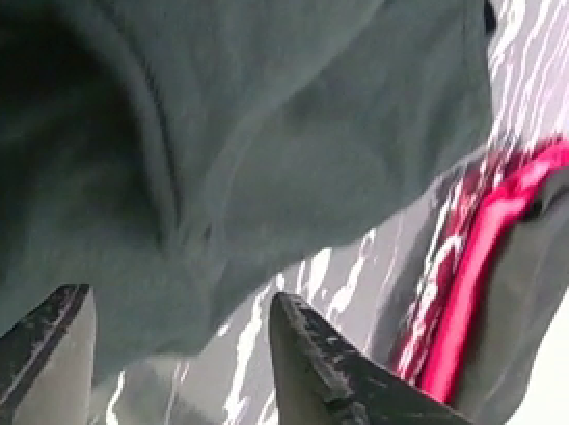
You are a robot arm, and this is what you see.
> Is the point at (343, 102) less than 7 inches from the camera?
no
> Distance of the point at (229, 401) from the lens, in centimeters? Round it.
~30 centimeters
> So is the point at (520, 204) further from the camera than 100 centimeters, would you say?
no
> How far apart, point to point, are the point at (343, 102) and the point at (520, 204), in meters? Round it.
~0.29 meters
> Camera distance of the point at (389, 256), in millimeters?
~393 millimeters
